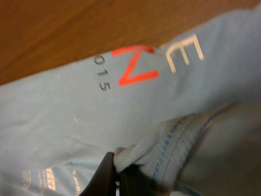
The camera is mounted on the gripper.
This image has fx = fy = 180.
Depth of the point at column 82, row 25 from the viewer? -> Close to 23.4 centimeters.
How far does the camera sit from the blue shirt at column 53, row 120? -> It's roughly 26.1 centimeters from the lens.
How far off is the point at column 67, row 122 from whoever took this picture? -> Maybe 24.8 centimeters.
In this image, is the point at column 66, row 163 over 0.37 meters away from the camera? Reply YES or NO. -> NO
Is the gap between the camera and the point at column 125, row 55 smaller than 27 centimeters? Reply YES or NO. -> YES
